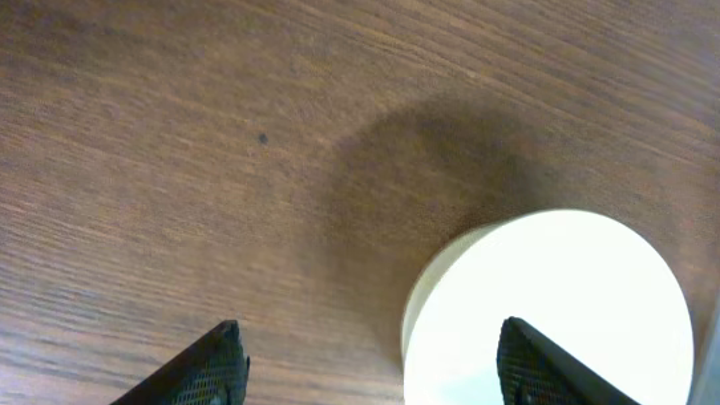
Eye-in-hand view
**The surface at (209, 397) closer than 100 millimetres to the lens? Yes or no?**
yes

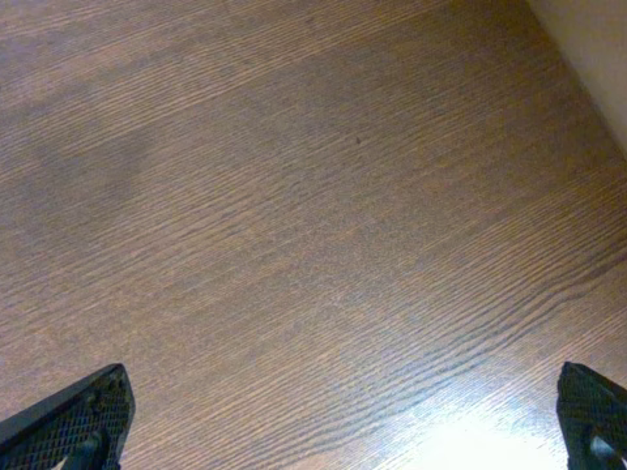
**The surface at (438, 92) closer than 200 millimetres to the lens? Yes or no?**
no

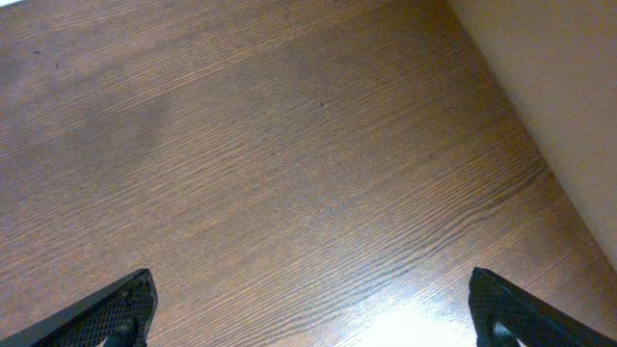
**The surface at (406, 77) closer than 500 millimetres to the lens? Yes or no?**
yes

